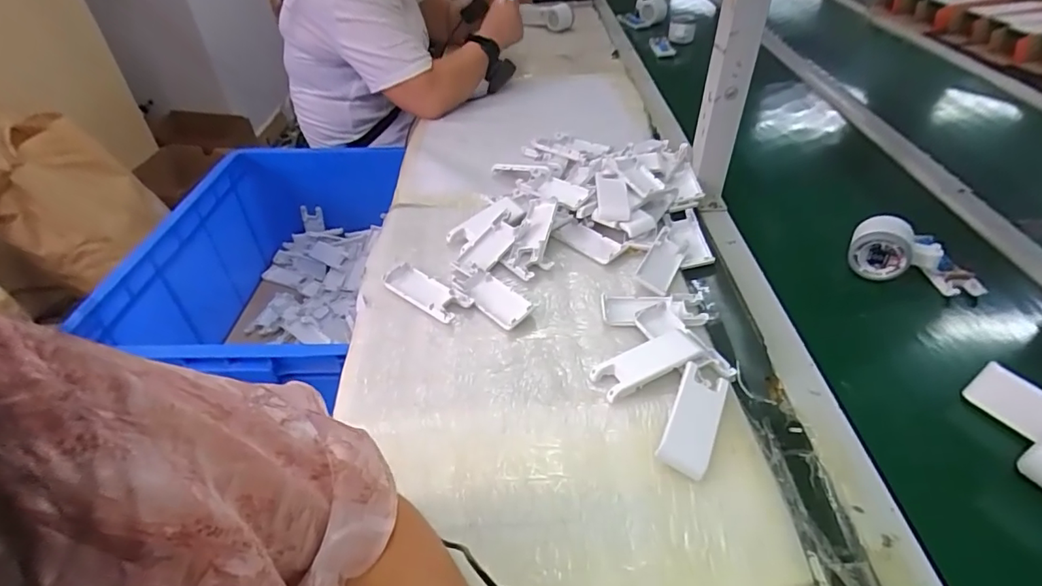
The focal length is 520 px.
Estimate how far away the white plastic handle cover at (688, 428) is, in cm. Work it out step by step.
Opposite edges: (717, 376), (685, 475)
Real size ≈ 8.6 cm
Size in pixels = √((717 − 685)² + (475 − 376)²) = 104 px
Depth = focal length × real size ÷ size in pixels = 520 × 8.6 ÷ 104 = 43.0 cm
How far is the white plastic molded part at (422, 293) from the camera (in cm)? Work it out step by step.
Opposite edges: (395, 266), (466, 307)
Real size ≈ 9.0 cm
Size in pixels = √((466 − 395)² + (307 − 266)²) = 82 px
Depth = focal length × real size ÷ size in pixels = 520 × 9.0 ÷ 82 = 57.1 cm
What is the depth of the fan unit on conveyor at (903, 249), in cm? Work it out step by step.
Opposite edges: (847, 260), (987, 290)
Real size ≈ 16.3 cm
Size in pixels = √((987 − 847)² + (290 − 260)²) = 143 px
Depth = focal length × real size ÷ size in pixels = 520 × 16.3 ÷ 143 = 59.3 cm
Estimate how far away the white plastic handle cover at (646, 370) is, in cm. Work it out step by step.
Opposite edges: (606, 397), (702, 348)
Real size ≈ 10.0 cm
Size in pixels = √((702 − 606)² + (397 − 348)²) = 108 px
Depth = focal length × real size ÷ size in pixels = 520 × 10.0 ÷ 108 = 48.1 cm
